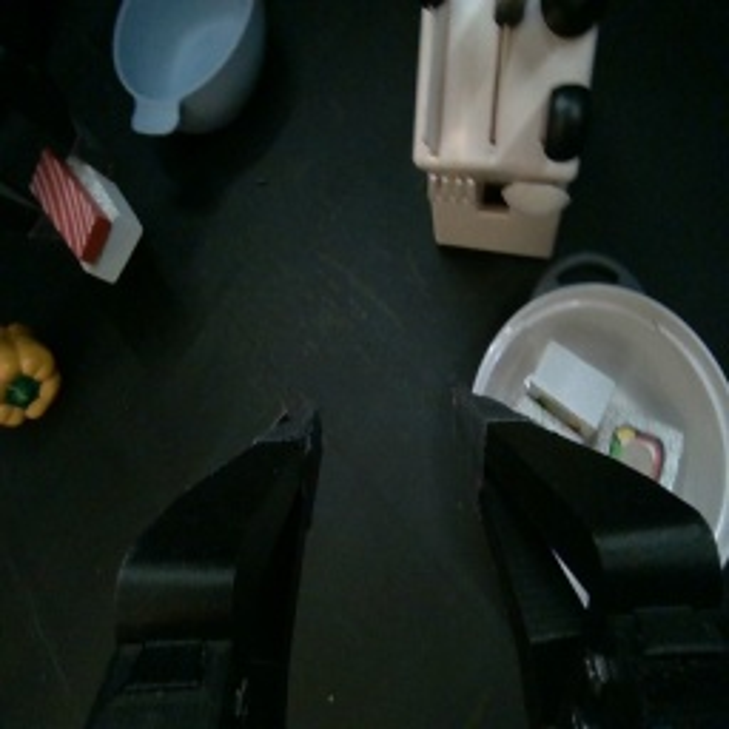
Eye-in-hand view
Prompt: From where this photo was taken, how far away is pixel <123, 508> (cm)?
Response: 31.7

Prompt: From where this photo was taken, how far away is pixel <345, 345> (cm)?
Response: 30.8

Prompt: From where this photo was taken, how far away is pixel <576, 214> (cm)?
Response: 28.8

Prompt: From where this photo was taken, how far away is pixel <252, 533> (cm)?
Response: 8.0

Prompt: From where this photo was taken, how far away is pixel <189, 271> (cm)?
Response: 35.6

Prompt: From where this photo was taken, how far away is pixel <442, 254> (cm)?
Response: 30.9

